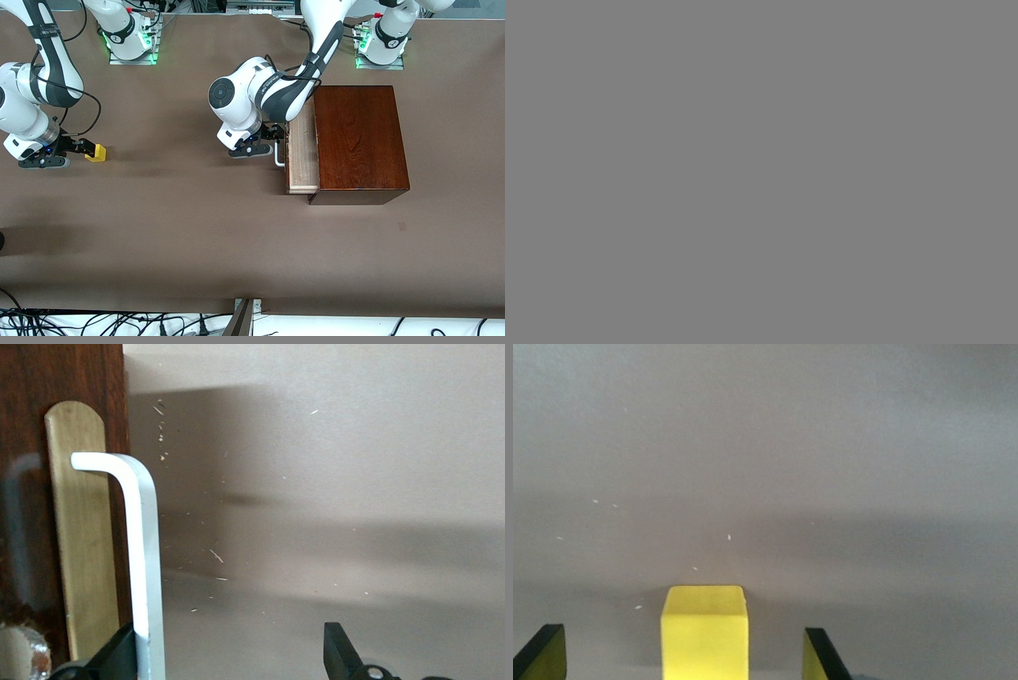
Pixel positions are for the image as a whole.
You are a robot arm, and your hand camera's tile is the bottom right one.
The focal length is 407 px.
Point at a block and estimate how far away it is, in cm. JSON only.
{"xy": [705, 641], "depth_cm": 22.7}
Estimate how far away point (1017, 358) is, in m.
0.256
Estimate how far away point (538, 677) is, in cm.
12.7
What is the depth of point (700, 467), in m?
0.265
